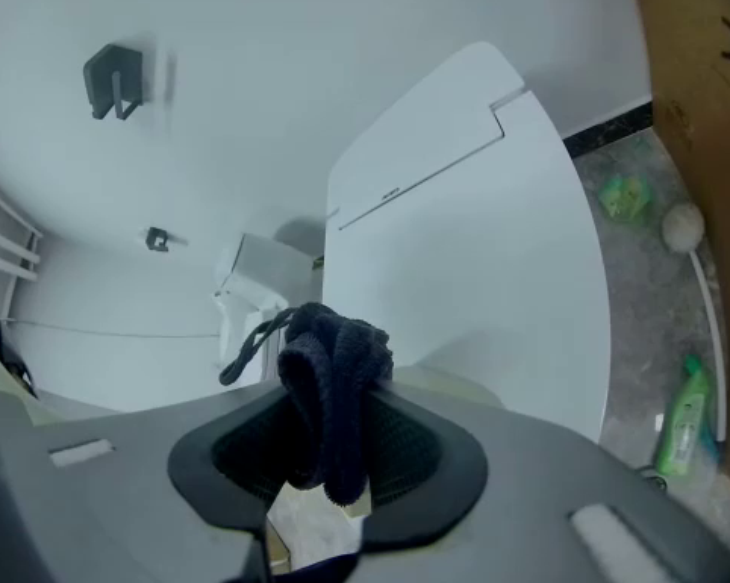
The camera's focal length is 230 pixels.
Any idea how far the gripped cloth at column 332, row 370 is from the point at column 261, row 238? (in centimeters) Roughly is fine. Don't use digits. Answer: eighty centimetres
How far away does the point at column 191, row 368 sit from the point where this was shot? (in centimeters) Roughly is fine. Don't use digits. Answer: one hundred ninety-one centimetres
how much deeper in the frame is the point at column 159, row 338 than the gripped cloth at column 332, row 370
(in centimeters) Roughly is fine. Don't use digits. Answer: one hundred sixty-four centimetres
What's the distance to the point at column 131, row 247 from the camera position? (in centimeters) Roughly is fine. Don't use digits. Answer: one hundred thirty-one centimetres
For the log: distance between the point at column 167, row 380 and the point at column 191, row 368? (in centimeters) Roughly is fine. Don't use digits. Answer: twenty-nine centimetres
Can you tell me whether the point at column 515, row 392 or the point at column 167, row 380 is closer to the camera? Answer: the point at column 515, row 392
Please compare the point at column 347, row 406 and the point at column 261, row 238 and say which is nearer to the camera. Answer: the point at column 347, row 406
